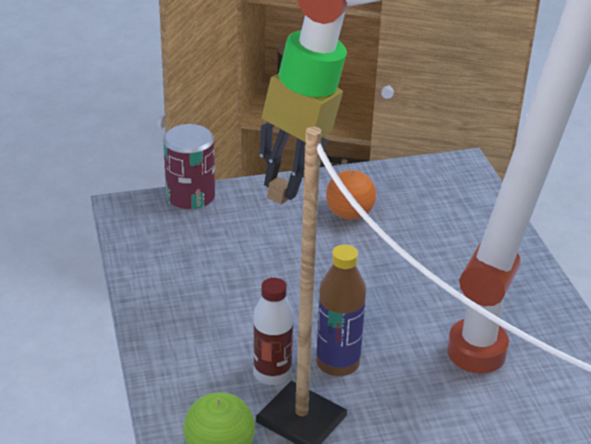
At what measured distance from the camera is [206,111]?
2.424 metres

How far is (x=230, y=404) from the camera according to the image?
1.282 m

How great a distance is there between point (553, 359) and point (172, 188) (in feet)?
1.974

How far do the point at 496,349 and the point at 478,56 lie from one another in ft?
3.536

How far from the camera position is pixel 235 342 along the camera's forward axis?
4.824ft

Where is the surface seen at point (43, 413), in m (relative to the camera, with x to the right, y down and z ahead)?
(-0.516, 0.393, 2.326)

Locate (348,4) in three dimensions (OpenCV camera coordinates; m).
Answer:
(0.060, -0.245, 1.280)

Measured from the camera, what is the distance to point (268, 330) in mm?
1357

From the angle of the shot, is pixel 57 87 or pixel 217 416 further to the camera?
pixel 57 87

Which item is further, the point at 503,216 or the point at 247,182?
the point at 247,182

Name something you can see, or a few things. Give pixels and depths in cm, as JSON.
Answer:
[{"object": "bottle", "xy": [341, 314], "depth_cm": 136.4}]

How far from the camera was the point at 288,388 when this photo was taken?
1.387 metres

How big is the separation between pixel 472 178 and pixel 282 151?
17.72 inches

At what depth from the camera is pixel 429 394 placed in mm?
1406

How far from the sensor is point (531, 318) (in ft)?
4.995

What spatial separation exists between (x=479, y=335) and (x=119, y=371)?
119.6cm

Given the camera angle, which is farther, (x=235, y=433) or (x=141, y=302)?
(x=141, y=302)

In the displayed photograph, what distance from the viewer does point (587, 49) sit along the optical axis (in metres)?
1.150
